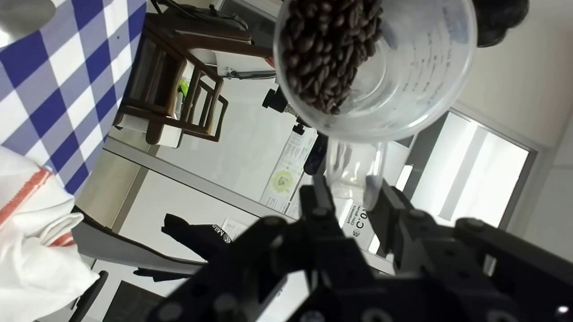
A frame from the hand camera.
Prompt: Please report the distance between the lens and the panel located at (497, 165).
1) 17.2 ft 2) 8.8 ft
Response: 2)

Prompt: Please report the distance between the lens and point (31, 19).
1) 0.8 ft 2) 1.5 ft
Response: 1)

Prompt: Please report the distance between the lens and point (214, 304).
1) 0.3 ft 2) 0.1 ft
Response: 1)

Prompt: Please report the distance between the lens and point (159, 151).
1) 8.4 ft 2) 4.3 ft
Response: 1)

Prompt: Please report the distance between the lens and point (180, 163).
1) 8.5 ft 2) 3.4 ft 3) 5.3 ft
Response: 1)

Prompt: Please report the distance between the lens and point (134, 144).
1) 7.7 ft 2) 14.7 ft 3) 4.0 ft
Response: 1)

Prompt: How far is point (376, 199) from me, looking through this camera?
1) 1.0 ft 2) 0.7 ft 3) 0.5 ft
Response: 3)

